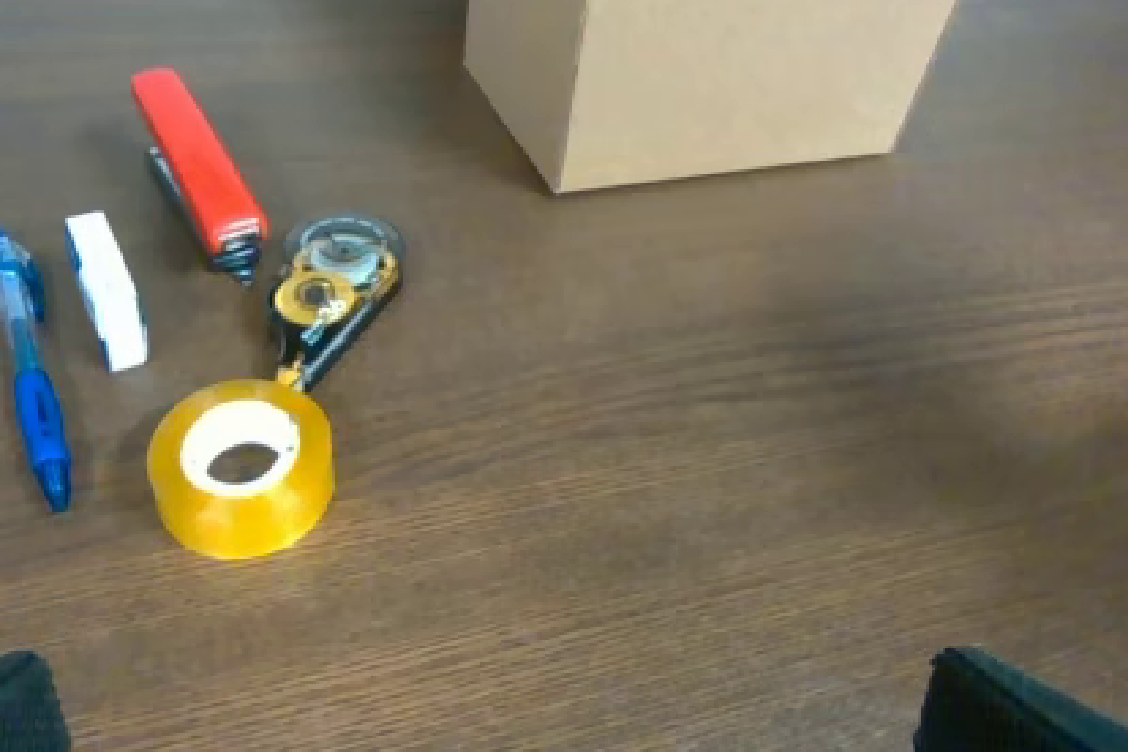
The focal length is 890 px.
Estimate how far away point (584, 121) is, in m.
0.38
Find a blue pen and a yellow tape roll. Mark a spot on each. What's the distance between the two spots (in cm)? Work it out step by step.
Blue pen: at (20, 298), depth ≈ 31.2 cm
Yellow tape roll: at (232, 519), depth ≈ 25.0 cm
Offset in the image plane ≈ 11.7 cm
Depth offset = 31.2 - 25.0 = 6.2 cm
Straight-line distance = sqrt(offset in the image plane^2 + depth offset^2) = sqrt(11.7^2 + 6.2^2) = 13.2 cm
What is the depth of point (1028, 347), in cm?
36.3
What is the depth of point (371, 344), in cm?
32.8
